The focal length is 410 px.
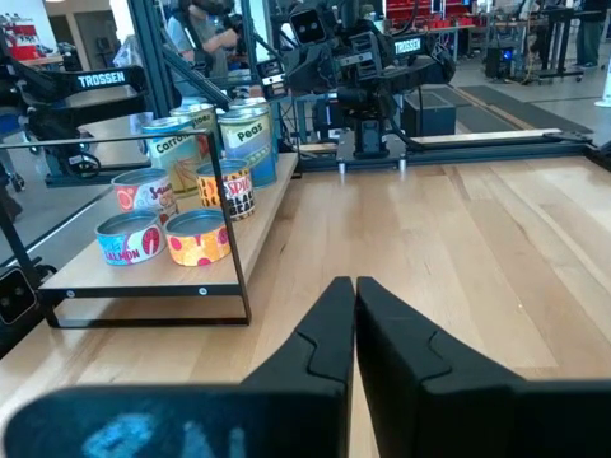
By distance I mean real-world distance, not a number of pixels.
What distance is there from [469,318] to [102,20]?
439.7cm

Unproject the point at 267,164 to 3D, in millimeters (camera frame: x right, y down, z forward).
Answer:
(-52, -89, 576)

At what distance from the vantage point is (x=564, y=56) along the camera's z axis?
480.2cm

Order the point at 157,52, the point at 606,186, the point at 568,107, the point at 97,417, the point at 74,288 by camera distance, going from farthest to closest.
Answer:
the point at 568,107
the point at 157,52
the point at 606,186
the point at 74,288
the point at 97,417

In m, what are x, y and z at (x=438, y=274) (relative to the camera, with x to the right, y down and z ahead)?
(0.138, 0.047, 0.424)

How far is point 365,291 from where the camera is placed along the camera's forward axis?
100mm

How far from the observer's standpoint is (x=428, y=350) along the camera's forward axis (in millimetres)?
67

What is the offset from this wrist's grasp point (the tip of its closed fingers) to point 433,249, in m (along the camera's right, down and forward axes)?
(0.133, 0.006, 0.361)

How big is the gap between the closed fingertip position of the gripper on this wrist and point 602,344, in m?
0.307

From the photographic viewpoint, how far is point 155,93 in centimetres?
73.4

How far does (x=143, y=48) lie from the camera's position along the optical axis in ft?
2.297

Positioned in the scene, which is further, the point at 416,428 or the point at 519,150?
the point at 519,150

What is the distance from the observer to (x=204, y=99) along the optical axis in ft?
2.483

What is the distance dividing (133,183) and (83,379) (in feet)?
0.760

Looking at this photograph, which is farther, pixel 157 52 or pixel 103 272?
pixel 157 52

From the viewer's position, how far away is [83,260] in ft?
1.453

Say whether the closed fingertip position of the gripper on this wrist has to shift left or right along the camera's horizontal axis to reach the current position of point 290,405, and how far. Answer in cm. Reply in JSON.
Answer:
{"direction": "left", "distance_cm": 1.6}

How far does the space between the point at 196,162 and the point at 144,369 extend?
0.308 meters

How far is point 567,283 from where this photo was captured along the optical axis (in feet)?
1.266

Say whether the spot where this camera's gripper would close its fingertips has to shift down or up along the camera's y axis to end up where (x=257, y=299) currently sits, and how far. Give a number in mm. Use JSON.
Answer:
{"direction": "down", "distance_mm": 53}

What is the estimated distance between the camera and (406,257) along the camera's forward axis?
45.9 centimetres

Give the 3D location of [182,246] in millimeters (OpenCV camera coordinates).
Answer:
(-117, 16, 399)

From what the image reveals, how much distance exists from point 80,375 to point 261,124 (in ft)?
1.161

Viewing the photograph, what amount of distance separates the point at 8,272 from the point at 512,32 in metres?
5.944

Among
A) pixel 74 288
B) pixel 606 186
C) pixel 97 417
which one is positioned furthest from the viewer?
pixel 606 186

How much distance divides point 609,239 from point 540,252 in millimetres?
83
